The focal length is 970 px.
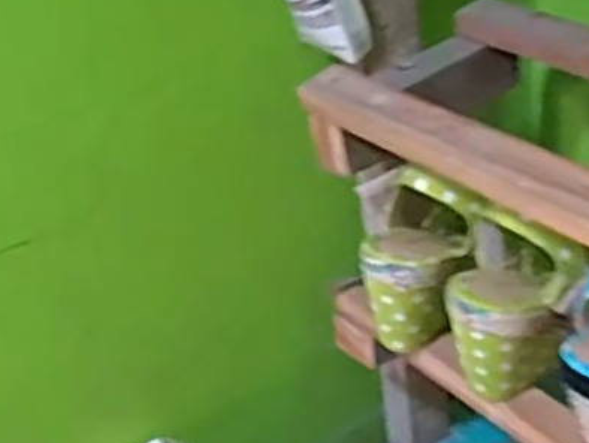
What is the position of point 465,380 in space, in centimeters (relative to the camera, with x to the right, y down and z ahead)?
(12.4, 11.5, 70.3)

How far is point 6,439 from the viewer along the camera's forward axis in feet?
2.534

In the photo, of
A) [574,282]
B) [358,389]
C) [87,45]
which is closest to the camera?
[574,282]

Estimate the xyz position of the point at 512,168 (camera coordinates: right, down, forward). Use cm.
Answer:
(13.0, -3.2, 57.7)

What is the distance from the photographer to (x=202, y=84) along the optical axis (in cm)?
78.3

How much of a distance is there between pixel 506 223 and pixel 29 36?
359 mm

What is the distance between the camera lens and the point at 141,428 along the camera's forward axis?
0.867 meters

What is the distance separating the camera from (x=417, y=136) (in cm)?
63.6

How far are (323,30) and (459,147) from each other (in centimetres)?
16.3

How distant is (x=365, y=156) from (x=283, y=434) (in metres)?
0.362

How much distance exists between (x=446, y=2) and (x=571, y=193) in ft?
1.241

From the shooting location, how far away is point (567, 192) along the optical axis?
0.551 m

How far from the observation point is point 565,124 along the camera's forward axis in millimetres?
970

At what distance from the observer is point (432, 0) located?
871 mm

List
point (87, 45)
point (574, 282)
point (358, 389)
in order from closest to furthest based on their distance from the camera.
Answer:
point (574, 282)
point (87, 45)
point (358, 389)

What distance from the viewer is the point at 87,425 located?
82.5 cm

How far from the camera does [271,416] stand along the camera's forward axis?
37.30 inches

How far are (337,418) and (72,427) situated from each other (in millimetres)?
286

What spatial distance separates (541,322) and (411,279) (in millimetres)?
97

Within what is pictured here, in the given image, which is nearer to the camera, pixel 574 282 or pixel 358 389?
pixel 574 282

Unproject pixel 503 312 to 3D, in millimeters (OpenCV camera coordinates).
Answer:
(136, 59, 630)

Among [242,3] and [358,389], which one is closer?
[242,3]
